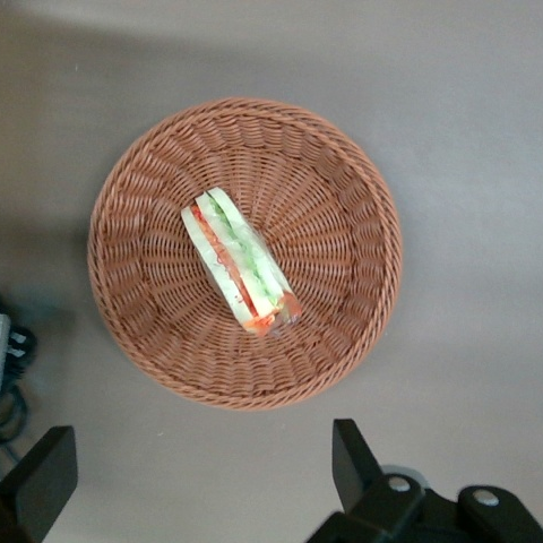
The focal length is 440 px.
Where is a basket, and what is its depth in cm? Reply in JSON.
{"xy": [300, 180], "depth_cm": 43.8}
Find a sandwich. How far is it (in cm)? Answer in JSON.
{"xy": [247, 274], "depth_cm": 36.6}
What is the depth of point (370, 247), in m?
0.428
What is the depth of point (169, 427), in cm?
49.9
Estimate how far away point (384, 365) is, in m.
0.483
